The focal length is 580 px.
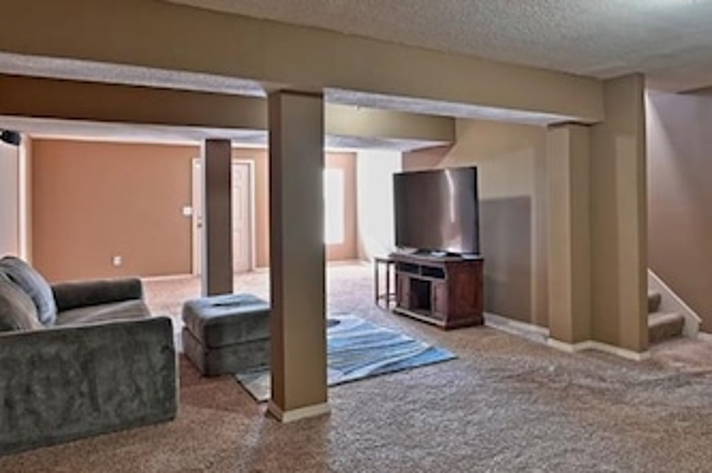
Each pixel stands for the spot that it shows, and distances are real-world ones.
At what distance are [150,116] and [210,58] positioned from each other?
2302 millimetres

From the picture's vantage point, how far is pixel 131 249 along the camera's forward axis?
30.9 ft

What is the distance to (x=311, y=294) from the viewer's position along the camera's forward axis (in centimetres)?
354

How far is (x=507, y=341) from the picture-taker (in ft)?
16.6

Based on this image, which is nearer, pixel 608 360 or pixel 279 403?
pixel 279 403

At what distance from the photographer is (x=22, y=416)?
3.36 m

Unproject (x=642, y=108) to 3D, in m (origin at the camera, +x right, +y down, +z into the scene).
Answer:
(2.27, -1.01, 4.18)

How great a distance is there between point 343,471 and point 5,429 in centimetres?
174

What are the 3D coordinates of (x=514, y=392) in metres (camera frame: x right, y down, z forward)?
(1.06, 1.02, 3.75)

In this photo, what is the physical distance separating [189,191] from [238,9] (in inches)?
272

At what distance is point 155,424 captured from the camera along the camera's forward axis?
362 centimetres

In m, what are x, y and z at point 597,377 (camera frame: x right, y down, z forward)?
(1.72, 1.00, 3.92)

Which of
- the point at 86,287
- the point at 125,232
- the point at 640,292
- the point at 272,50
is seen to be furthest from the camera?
the point at 125,232

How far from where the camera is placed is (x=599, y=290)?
4.62 meters

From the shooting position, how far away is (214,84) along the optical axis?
11.1ft

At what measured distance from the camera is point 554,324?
4.85 meters

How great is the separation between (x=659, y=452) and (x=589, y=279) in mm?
2145

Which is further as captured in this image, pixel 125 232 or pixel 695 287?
pixel 125 232

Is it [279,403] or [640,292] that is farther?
[640,292]

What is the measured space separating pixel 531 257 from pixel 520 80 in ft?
6.31

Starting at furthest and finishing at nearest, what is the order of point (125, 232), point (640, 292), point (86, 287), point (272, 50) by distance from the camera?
point (125, 232) > point (86, 287) > point (640, 292) > point (272, 50)

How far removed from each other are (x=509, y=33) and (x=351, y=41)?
0.95 meters

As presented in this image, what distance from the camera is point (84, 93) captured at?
499 cm
